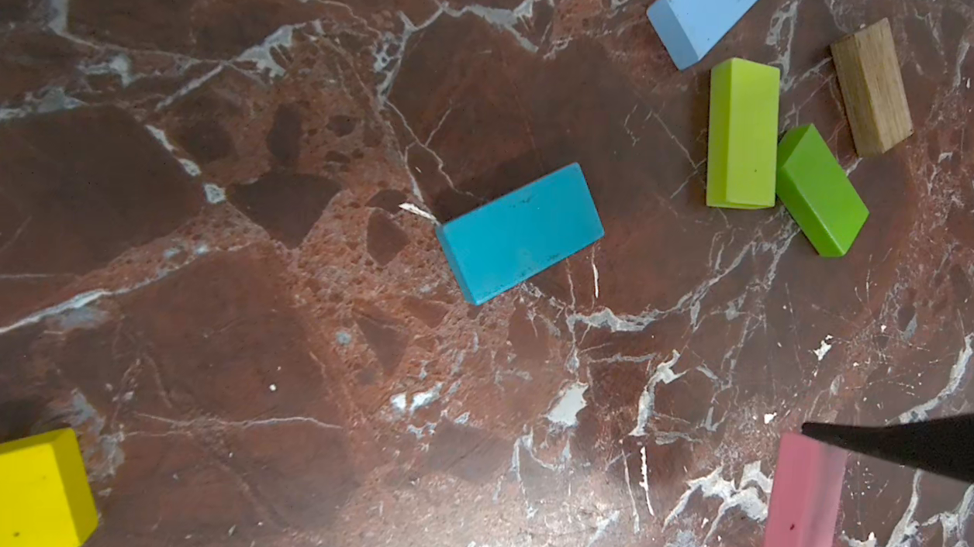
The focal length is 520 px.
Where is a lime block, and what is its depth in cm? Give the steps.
Location: (742, 134)
Edge pixels: (708, 133), (778, 134)
Apparent size = sqrt((778 - 708)^2 + (134 - 133)^2) = 70 px
Actual size: about 3.4 cm
Depth = focal length * actual size / apparent size = 520 * 3.4 / 70 = 25.3 cm
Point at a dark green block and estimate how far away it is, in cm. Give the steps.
Location: (821, 191)
Edge pixels: (782, 140), (852, 245)
Apparent size = sqrt((852 - 782)^2 + (245 - 140)^2) = 126 px
Actual size: about 6.5 cm
Depth = focal length * actual size / apparent size = 520 * 6.5 / 126 = 26.8 cm
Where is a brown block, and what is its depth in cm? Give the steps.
Location: (872, 84)
Edge pixels: (842, 96), (903, 81)
Apparent size = sqrt((903 - 842)^2 + (96 - 81)^2) = 63 px
Actual size: about 3.4 cm
Depth = focal length * actual size / apparent size = 520 * 3.4 / 63 = 28.1 cm
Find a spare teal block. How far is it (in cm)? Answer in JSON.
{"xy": [520, 233], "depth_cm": 19.7}
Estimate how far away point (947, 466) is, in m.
0.152
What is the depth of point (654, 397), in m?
0.244
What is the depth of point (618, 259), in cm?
23.2
